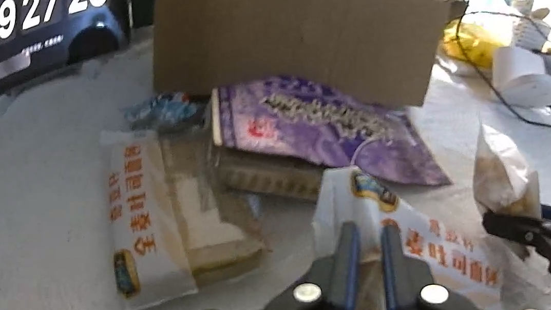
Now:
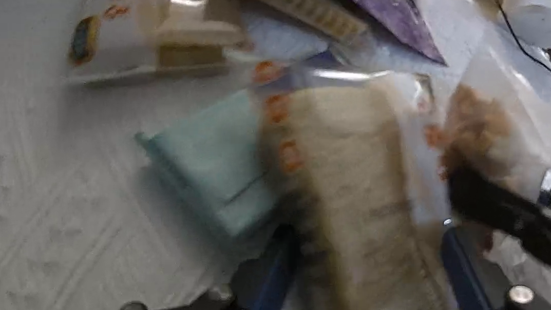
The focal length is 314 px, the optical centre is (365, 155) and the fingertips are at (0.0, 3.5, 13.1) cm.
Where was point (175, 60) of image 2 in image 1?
[210, 279]
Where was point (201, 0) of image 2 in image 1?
[212, 209]
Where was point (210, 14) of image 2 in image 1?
[225, 220]
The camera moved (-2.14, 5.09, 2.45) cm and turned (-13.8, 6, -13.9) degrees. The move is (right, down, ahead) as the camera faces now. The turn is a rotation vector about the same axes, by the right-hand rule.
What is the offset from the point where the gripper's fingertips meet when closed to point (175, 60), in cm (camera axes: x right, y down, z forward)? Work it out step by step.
Same point in image 1: (210, 279)
Lens distortion: too large to triangulate
Depth ≈ 12.0 cm
Right of the camera ≈ -8.7 cm
Down from the camera ≈ -4.3 cm
Offset = (right, down, depth) - fingertips = (-8.7, -4.3, 12.0) - (0.0, 3.5, 13.1) = (-8.7, -7.8, -1.1) cm
Between the fingers? no
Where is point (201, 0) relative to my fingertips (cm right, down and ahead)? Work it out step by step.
Same point in image 1: (212, 209)
Lens distortion: too large to triangulate
Depth ≈ 13.2 cm
Right of the camera ≈ -8.5 cm
Down from the camera ≈ -8.0 cm
Offset = (right, down, depth) - fingertips = (-8.5, -8.0, 13.2) - (0.0, 3.5, 13.1) = (-8.5, -11.5, 0.1) cm
Between the fingers? no
